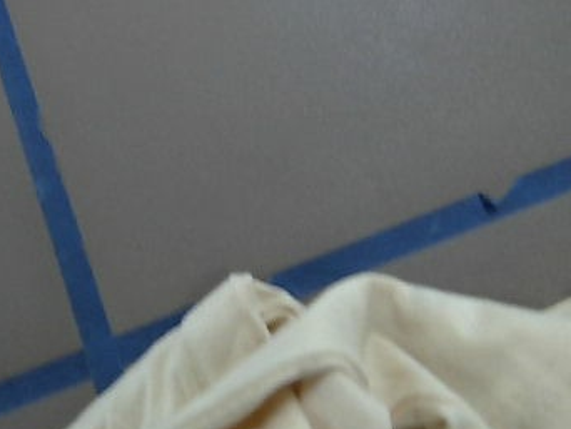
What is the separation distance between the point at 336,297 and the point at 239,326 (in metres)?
0.029

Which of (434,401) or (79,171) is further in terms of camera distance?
(79,171)

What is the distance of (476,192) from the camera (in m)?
0.246

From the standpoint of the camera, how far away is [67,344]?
0.243m

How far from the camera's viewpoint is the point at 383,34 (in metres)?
0.264

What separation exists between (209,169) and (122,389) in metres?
0.076

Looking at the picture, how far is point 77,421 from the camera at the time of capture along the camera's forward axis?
0.232 m

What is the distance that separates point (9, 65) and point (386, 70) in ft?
0.447

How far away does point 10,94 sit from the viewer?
271mm

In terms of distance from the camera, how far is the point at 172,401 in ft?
0.718

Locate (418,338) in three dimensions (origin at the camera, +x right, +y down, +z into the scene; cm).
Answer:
(3.5, 3.3, 21.8)

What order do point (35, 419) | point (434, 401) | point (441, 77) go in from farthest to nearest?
point (441, 77), point (35, 419), point (434, 401)

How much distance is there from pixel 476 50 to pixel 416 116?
0.100 ft

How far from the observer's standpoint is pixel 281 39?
0.267 metres

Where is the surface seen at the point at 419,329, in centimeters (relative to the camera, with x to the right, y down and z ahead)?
(3.6, 3.1, 21.8)

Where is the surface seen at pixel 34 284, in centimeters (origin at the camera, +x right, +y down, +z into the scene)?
(-8.3, 2.3, 25.0)

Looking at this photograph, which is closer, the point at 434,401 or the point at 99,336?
the point at 434,401

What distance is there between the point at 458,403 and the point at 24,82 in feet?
0.592

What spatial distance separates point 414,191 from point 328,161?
29 mm

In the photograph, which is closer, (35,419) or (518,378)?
(518,378)

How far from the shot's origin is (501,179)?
0.247 meters

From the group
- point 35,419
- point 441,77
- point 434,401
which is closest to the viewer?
point 434,401

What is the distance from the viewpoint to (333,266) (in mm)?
243
